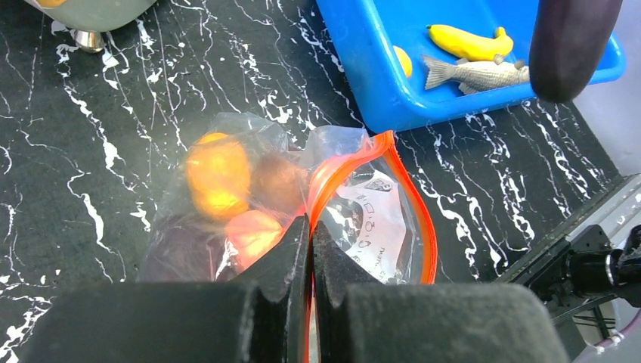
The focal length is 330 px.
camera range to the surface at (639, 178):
58.3 centimeters.
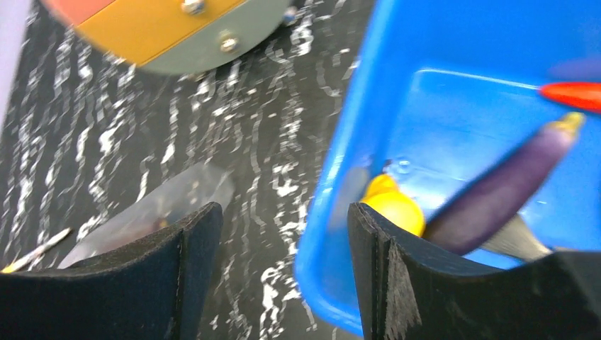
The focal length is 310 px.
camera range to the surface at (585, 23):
24.4 centimeters.
